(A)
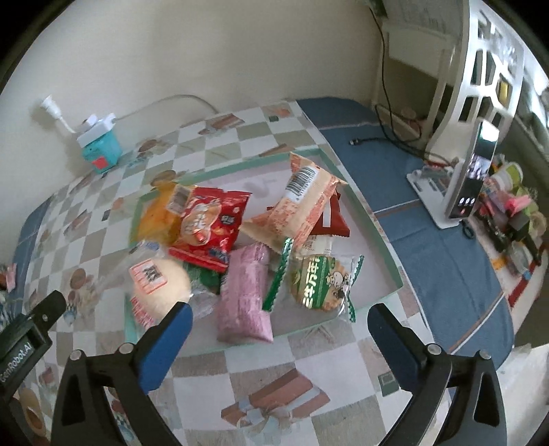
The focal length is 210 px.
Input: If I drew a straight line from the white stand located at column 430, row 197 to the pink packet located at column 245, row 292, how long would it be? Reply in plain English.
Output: That's roughly 12.5 inches.
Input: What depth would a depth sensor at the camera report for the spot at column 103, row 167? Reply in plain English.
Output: It's 14.4 inches away.
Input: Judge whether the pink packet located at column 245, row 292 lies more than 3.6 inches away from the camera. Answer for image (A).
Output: Yes
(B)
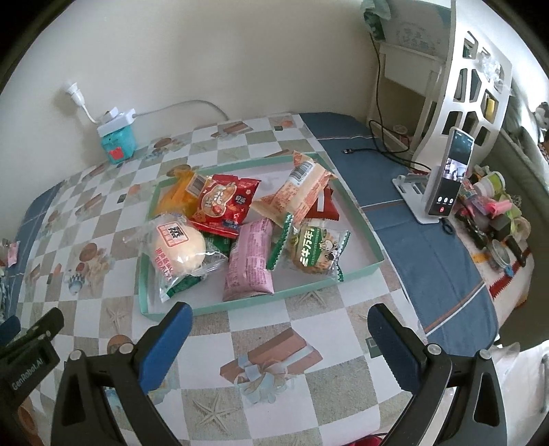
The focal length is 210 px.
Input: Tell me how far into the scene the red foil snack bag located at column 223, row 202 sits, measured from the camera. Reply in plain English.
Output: Roughly 9.5 inches.
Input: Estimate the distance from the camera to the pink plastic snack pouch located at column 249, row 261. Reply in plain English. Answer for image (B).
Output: Somewhere near 8.4 inches.
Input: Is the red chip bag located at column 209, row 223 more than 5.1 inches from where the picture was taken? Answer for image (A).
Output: Yes
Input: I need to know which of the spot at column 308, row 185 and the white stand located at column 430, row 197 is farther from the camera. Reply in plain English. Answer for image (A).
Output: The white stand located at column 430, row 197 is further away.
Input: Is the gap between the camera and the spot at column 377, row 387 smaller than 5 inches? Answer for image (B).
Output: No
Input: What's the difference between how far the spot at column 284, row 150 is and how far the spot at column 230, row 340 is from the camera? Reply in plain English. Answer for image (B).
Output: The gap is 7.7 inches.
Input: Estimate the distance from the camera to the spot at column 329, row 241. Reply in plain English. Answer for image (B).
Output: Close to 8.6 inches.
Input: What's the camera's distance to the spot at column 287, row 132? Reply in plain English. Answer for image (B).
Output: Depth: 18.0 inches.
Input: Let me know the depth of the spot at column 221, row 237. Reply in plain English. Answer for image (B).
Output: Estimated at 9.8 inches.
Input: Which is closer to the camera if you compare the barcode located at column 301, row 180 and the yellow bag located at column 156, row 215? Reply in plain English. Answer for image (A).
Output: That would be the barcode.
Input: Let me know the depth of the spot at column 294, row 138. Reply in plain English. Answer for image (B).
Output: 17.3 inches or so.
